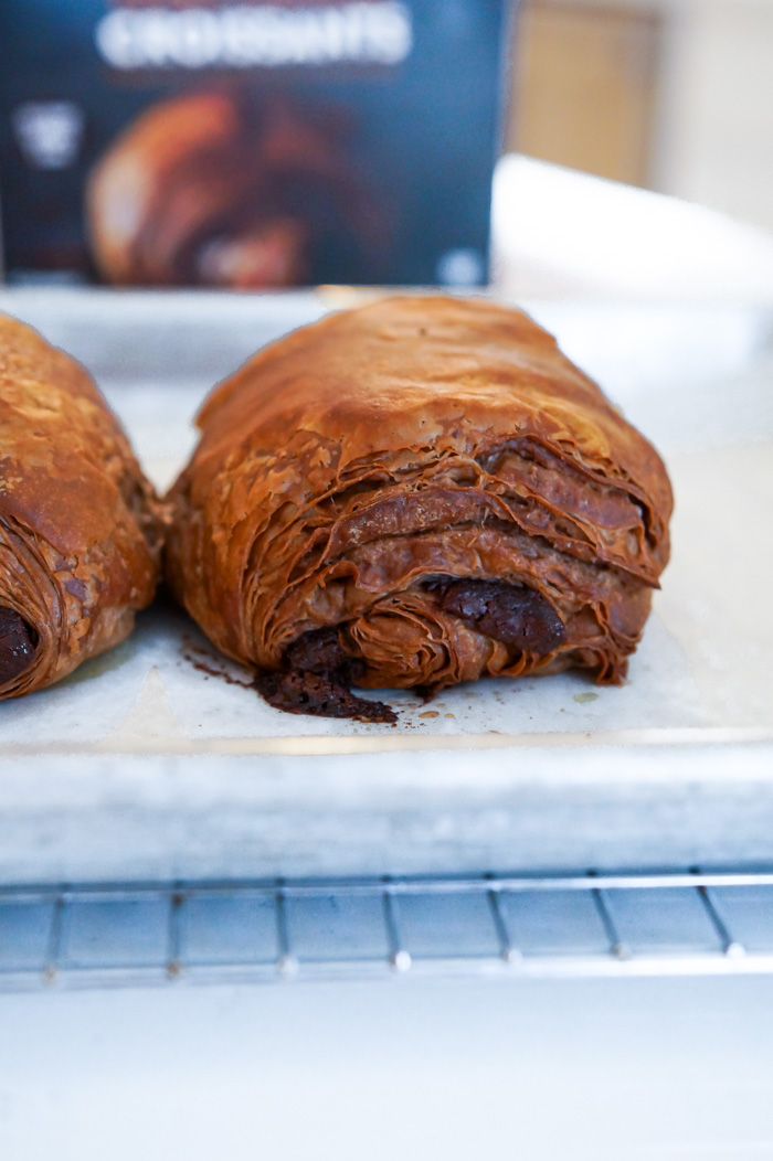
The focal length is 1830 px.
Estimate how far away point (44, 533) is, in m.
0.31
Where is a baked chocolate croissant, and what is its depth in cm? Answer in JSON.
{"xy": [416, 509], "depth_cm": 30.6}
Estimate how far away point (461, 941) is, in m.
0.29
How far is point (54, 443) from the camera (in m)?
0.32
